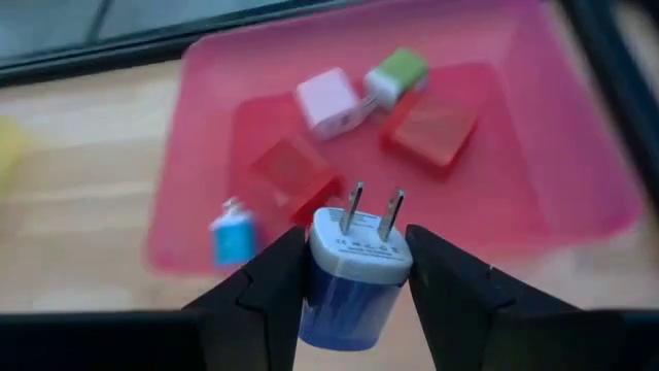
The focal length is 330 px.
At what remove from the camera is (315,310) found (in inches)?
3.71

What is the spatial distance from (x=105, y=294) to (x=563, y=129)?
357 millimetres

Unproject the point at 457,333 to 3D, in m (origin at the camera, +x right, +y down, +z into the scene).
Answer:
(0.028, 0.032, 0.072)

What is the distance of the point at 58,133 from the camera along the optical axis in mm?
360

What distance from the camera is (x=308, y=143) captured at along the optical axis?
285mm

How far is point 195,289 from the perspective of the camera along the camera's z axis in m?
0.250

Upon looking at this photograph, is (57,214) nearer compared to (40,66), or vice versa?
(57,214)

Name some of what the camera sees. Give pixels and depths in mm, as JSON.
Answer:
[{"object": "red tray", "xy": [577, 175], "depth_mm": 204}]

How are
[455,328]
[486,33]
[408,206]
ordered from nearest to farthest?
[455,328] → [408,206] → [486,33]

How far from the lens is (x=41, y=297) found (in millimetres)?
275

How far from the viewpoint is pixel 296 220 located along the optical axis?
0.771ft

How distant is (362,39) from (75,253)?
0.998 feet

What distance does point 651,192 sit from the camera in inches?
8.25

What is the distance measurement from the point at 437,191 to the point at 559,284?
0.093 m

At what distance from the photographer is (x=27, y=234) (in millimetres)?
307

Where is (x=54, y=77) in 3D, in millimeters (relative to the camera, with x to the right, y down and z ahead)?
(-329, -128, 398)

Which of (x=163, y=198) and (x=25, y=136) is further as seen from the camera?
(x=25, y=136)

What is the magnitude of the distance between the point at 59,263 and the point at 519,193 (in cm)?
37.4
